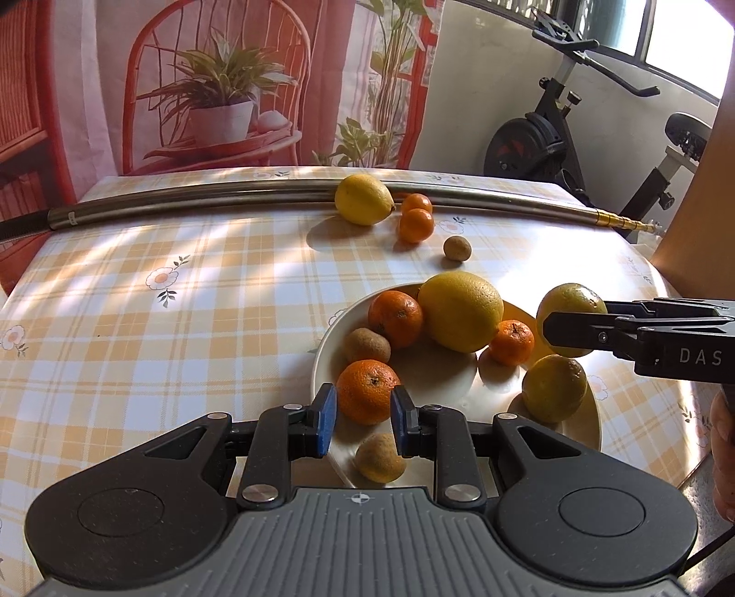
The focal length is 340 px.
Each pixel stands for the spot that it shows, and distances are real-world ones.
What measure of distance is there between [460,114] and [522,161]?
38.8 cm

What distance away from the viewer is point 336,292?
0.288m

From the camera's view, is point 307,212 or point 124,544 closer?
point 124,544

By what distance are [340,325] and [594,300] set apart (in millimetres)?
160

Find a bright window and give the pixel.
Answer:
(679, 41)

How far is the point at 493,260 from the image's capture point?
361 mm

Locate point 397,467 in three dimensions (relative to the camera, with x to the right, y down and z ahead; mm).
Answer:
(17, 74, 150)

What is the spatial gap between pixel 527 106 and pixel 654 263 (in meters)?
1.268

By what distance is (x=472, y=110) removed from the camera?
1.339 m

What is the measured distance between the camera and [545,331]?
0.173m

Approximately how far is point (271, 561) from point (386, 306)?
193 millimetres

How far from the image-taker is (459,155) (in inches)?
58.56

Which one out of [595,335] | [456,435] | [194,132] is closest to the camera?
[456,435]

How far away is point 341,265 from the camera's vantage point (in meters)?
0.315

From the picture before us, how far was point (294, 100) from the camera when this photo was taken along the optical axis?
667 mm

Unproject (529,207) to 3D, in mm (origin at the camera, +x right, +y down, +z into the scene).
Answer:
(254, -155, 459)

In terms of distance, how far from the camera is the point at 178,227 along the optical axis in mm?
331

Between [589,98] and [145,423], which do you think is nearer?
[145,423]
